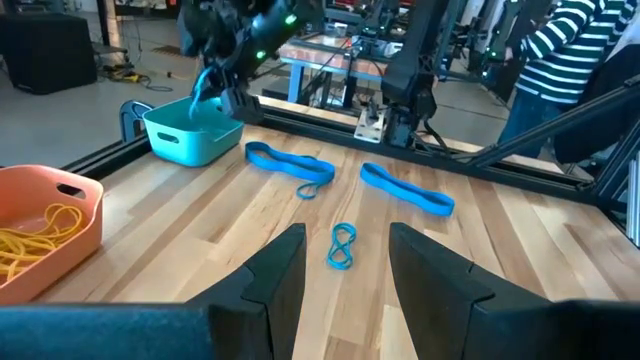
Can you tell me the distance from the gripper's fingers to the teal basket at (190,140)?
Approx. 0.375 m.

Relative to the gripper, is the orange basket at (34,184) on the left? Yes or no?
Yes.

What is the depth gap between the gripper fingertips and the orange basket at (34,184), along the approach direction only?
Approx. 0.187 m.

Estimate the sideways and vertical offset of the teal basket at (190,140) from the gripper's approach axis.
0.185 m left, then 0.038 m down.

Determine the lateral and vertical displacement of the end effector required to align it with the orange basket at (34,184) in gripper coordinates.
0.283 m left, then 0.050 m down.

